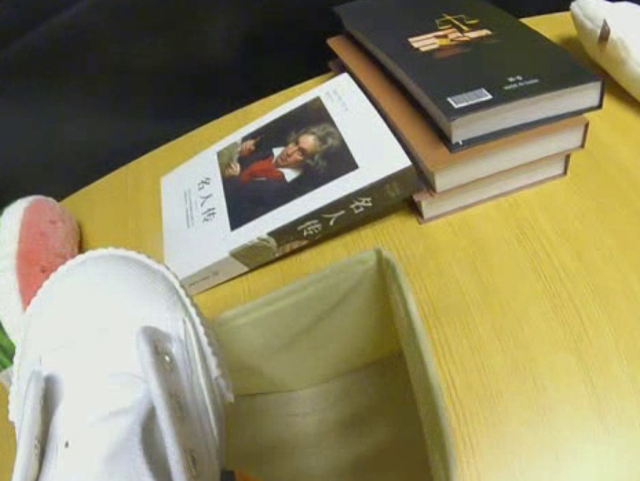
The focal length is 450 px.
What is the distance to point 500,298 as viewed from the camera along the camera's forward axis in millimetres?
361

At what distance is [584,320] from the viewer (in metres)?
0.326

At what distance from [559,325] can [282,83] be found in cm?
57.4

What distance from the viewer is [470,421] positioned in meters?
0.308

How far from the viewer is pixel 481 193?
1.321ft

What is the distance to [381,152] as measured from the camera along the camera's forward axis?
1.268 feet

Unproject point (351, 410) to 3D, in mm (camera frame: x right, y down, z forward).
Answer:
(30, 151, 336)

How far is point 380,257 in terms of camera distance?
224 millimetres

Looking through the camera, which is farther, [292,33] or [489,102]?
[292,33]

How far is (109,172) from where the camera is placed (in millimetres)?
700

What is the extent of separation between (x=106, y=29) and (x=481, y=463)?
0.715m

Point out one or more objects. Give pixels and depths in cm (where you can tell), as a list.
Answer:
- open storage box [403, 381]
- worktop [596, 269]: 34.6 cm
- white shoe [114, 410]

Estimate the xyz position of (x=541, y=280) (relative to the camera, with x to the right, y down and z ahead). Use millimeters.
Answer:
(194, 31, 358)

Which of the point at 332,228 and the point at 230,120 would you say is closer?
the point at 332,228

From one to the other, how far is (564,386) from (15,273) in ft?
1.745

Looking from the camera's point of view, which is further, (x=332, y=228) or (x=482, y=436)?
(x=332, y=228)

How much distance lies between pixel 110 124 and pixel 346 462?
63.1 cm

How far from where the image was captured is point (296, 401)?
1.154 feet
